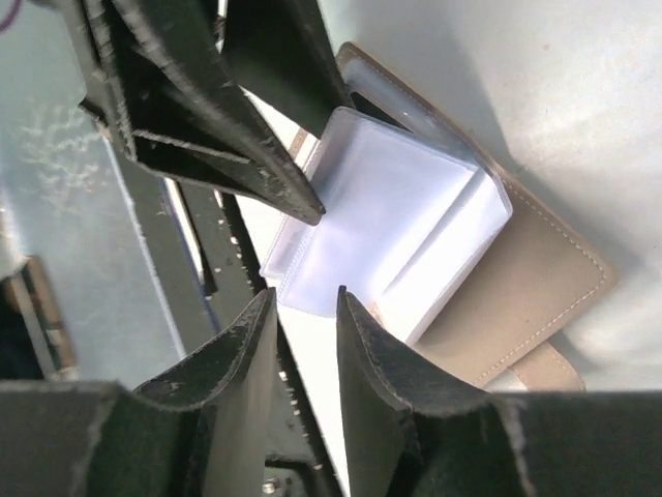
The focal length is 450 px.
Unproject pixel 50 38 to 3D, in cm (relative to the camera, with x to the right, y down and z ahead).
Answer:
(-27.9, -20.8, 42.5)

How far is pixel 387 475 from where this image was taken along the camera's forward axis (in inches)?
2.40

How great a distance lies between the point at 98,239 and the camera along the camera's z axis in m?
0.449

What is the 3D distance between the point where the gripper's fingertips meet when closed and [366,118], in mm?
73

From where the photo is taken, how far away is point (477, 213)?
7.35 inches

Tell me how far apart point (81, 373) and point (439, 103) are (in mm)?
576

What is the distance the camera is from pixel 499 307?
0.203m

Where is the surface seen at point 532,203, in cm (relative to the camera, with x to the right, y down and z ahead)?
(8.1, -1.8, 18.4)

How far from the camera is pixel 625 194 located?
165mm

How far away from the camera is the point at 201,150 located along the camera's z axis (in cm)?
16.6

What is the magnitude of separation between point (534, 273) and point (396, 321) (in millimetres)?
66

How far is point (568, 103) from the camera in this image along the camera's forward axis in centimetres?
17.0

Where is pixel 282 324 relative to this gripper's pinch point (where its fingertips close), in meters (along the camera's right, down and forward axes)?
(-0.024, 0.034, 0.152)

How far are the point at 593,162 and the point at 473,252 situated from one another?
5.4cm

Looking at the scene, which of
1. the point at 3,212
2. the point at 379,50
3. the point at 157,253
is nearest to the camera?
the point at 379,50

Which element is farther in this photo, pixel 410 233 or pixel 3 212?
pixel 3 212

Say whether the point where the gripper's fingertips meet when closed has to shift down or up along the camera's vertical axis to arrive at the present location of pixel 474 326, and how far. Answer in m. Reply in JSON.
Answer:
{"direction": "down", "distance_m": 0.020}

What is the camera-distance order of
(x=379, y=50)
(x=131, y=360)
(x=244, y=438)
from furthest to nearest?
(x=131, y=360) → (x=379, y=50) → (x=244, y=438)

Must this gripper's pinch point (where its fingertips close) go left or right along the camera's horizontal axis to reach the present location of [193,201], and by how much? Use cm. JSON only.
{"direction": "left", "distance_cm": 9.5}

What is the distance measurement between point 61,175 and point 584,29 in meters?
0.496

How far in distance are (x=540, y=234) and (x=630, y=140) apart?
0.046 m

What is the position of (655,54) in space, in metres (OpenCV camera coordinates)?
(0.107, -0.064, 0.152)

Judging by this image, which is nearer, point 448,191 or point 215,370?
point 215,370

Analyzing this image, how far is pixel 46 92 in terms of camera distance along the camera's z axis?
45.8cm

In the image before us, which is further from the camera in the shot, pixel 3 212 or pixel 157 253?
pixel 3 212

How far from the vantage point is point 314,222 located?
18.7 centimetres

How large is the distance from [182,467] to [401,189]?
0.496ft
